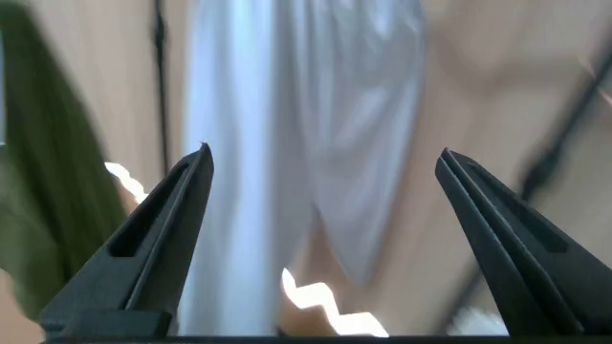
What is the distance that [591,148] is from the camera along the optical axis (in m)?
0.56

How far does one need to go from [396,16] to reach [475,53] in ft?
0.73

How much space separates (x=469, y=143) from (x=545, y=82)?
16.3 centimetres

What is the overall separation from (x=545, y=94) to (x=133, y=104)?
42.65 inches

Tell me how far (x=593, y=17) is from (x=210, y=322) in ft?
2.57

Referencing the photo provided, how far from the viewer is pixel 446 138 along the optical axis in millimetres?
660

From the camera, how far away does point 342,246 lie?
2.230ft

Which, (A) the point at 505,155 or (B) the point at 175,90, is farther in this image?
(B) the point at 175,90

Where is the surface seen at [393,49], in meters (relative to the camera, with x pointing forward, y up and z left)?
(0.457, 0.185, -0.130)

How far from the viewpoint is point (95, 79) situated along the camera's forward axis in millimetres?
1027

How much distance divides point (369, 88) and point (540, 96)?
0.33 metres

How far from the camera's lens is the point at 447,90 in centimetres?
61.4

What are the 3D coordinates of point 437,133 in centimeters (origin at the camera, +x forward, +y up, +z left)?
(66.3, 8.9, -28.2)

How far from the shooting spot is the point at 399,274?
35.48 inches

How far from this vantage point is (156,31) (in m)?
0.82

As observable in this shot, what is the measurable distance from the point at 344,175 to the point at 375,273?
516mm

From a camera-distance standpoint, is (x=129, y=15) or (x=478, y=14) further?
(x=129, y=15)

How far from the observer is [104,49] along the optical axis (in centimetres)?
93.0

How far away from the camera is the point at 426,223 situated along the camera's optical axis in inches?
30.81

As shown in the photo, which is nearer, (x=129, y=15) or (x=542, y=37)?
(x=542, y=37)

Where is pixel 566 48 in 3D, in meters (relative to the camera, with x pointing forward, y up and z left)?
(0.503, 0.207, -0.424)
